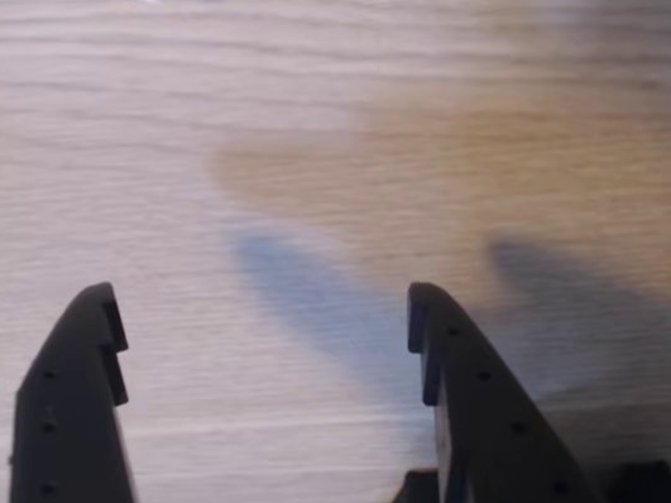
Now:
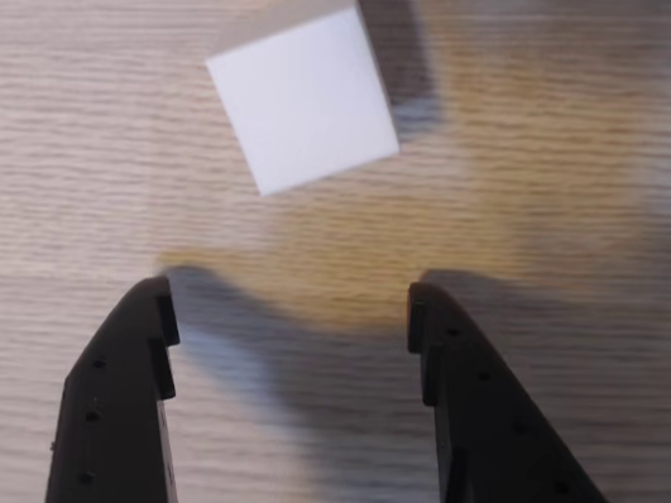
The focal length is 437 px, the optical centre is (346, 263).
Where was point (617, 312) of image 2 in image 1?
out of view
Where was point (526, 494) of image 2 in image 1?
on the gripper
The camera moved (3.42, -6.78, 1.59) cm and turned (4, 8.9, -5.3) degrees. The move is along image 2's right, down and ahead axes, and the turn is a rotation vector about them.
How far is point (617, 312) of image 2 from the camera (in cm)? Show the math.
In image 1: out of view, so can't triangulate
Depth ≈ 12.9 cm
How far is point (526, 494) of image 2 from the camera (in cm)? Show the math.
In image 1: it moves with the camera, so can't triangulate
Depth ≈ 6.8 cm
